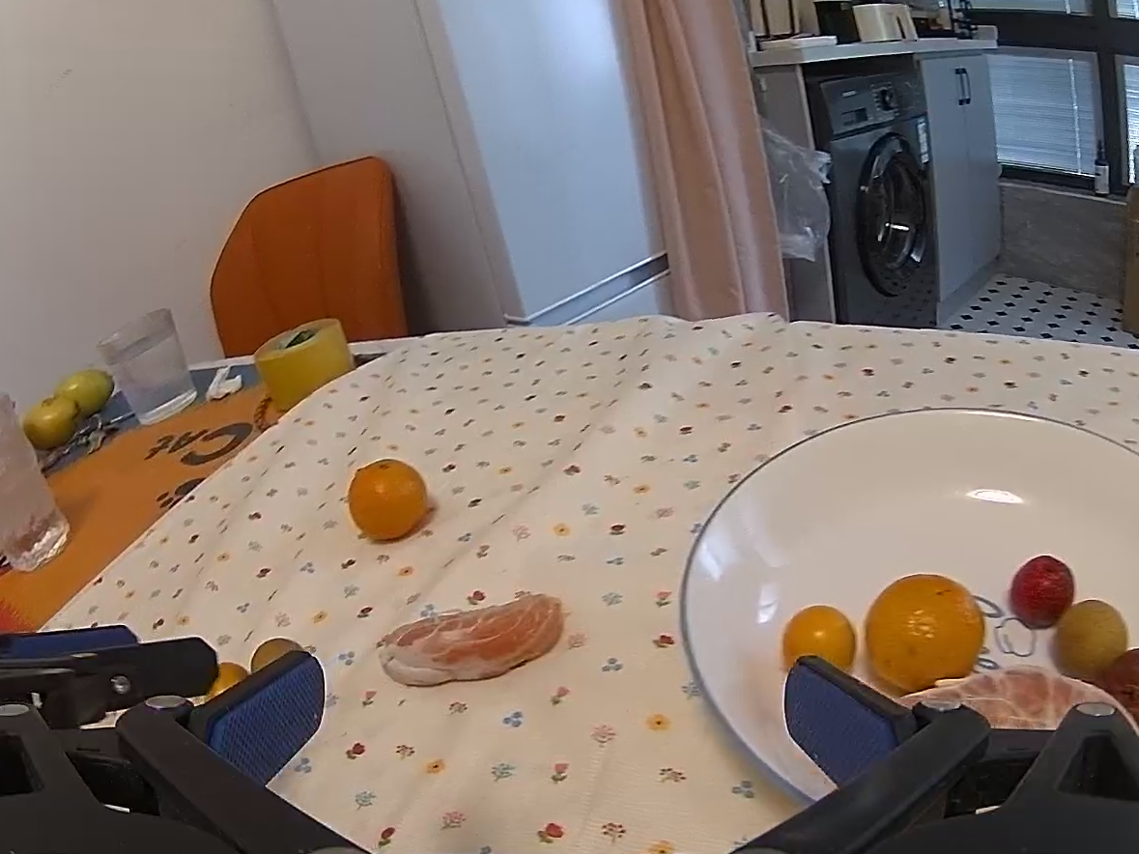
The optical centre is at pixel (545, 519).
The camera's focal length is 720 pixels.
Give the position of the yellow tape roll in the camera frame (x forward, y right, z up), in cm.
[55.3, -19.7, 10.5]
The camera defines the axes x forward, y right, z up. What's the position of the peeled pomelo segment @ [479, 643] relative to it in cm?
[26.0, -2.6, -5.8]
